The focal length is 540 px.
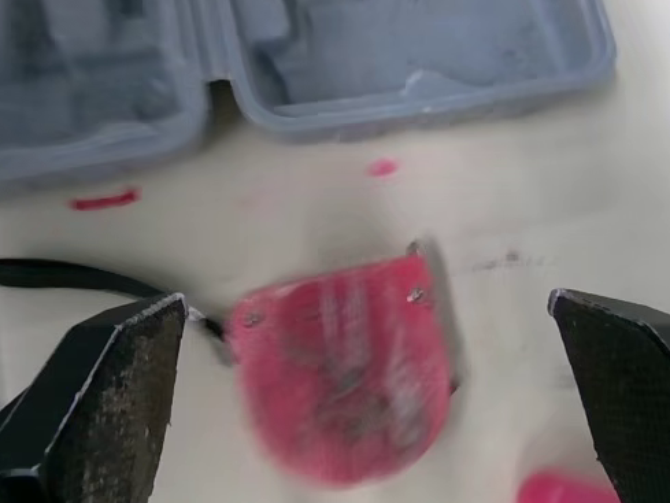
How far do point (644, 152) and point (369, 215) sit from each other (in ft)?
0.320

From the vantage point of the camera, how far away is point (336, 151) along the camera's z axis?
6.64 inches

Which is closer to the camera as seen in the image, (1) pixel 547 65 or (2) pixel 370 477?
(2) pixel 370 477

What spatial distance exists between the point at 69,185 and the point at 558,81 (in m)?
0.151

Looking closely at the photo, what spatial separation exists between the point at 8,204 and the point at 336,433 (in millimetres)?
114

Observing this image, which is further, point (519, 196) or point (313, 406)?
point (519, 196)

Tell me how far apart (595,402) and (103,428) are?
7.6 cm

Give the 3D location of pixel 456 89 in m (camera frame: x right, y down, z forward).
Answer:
(0.037, -0.049, 0.165)

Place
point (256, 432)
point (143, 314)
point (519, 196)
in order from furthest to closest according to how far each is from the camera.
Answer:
point (519, 196) > point (256, 432) > point (143, 314)

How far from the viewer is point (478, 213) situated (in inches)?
6.69

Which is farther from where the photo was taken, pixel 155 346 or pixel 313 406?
pixel 313 406

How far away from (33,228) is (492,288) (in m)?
0.137

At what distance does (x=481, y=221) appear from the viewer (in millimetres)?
169

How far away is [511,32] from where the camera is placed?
18.1 cm

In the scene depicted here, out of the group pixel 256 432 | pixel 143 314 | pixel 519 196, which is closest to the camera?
pixel 143 314

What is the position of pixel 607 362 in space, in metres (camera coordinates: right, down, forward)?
(0.043, 0.017, 0.084)

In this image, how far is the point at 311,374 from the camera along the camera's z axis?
144mm

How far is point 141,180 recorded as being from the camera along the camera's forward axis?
15.9cm

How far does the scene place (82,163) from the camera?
14.4 centimetres

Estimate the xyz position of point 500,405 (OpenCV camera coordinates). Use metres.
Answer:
(0.049, 0.045, 0.157)

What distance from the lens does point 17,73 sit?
0.515ft

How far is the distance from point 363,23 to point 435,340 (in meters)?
0.103

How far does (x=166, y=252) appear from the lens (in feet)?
0.505
